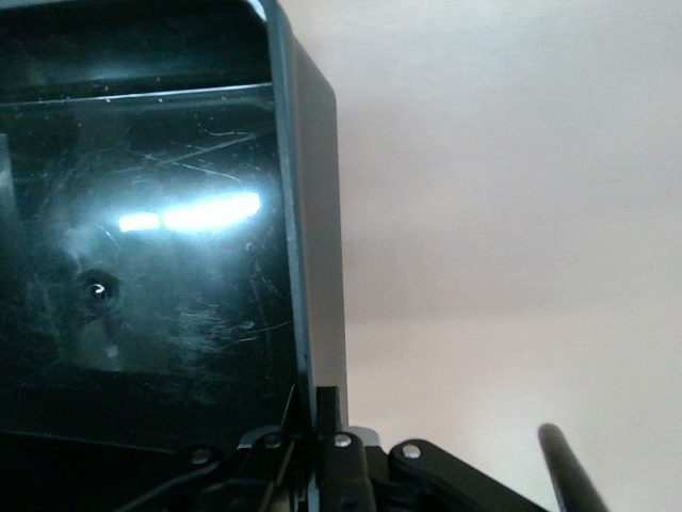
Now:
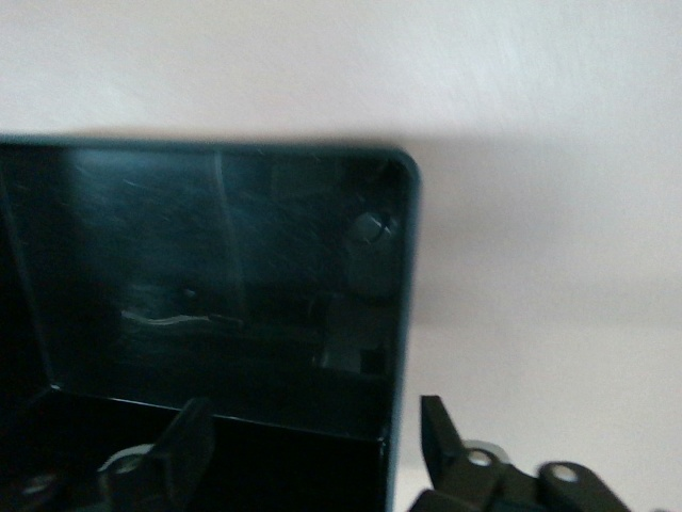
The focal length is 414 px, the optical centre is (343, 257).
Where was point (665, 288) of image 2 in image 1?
out of view
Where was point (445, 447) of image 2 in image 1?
on the gripper
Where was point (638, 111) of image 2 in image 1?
out of view
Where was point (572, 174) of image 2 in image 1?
out of view
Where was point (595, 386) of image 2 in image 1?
out of view
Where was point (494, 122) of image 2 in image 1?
out of view
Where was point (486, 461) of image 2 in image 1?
on the gripper
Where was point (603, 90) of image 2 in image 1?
out of view
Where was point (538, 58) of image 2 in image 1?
out of view
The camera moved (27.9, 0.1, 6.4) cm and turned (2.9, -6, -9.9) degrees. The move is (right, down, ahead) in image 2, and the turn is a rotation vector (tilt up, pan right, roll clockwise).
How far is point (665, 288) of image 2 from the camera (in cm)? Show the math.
Match in image 1: out of view, so can't triangulate
Depth by eye ≈ 24.5 cm
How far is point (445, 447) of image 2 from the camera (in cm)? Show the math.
Match in image 1: it moves with the camera, so can't triangulate
Depth by eye ≈ 11.6 cm
